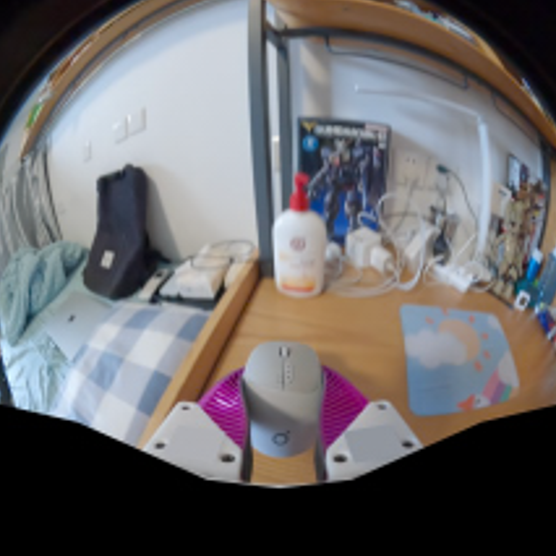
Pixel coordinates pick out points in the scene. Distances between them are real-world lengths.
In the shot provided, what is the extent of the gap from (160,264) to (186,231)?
0.193 meters

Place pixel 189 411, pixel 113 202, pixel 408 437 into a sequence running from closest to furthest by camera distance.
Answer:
pixel 408 437 < pixel 189 411 < pixel 113 202

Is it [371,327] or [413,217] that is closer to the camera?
[371,327]

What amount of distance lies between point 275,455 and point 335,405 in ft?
0.258

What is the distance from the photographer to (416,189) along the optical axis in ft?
1.497

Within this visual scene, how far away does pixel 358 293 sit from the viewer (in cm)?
39.9

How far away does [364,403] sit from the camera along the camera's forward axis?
9.8 cm

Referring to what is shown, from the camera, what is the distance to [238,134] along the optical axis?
19.84 inches

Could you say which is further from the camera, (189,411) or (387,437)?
(189,411)

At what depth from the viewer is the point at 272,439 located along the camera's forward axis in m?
0.123

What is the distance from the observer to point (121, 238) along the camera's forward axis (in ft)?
2.274

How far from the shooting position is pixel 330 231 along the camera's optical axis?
1.680 feet

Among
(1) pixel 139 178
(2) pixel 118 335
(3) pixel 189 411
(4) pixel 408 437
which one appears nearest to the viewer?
(4) pixel 408 437

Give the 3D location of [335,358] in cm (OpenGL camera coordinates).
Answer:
(7.9, -11.1, -29.5)

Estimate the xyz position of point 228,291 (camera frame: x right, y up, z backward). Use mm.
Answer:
(-80, -21, -364)

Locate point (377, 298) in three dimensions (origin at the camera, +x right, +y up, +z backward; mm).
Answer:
(179, -37, -386)

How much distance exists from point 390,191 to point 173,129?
0.635m

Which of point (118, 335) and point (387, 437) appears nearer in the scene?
point (387, 437)

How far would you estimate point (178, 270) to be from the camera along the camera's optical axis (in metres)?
0.554

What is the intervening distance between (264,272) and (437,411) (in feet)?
1.269

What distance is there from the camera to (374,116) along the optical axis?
390 mm

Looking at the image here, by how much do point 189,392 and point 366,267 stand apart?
1.336 ft

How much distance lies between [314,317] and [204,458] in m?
0.315
